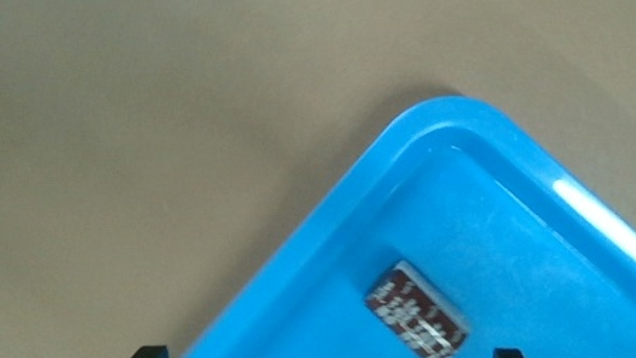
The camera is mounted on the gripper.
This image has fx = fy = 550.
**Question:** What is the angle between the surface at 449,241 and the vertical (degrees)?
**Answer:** roughly 89 degrees

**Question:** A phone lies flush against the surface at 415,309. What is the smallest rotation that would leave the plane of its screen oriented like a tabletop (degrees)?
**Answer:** roughly 14 degrees

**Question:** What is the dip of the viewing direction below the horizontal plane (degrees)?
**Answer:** roughly 78 degrees

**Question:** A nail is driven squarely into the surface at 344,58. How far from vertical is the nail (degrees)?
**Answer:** roughly 0 degrees

